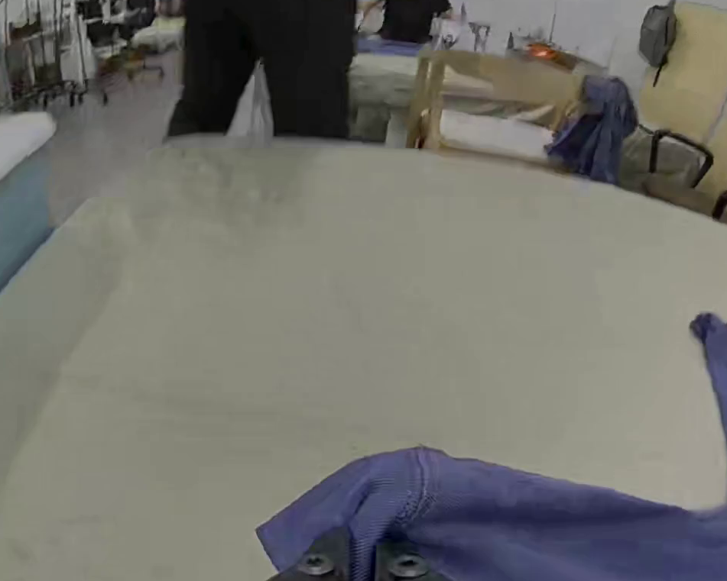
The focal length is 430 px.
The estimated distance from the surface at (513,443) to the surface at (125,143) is 2.679 m.
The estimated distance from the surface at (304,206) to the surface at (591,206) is 0.568 m.
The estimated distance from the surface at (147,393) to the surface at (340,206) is 0.407 m.
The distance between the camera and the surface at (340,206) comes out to 0.658 m.
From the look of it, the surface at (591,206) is 0.798 m from the camera.
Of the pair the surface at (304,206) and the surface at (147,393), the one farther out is the surface at (304,206).
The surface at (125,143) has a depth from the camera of 2.280 m.
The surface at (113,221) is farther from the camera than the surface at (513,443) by 0.231 m.
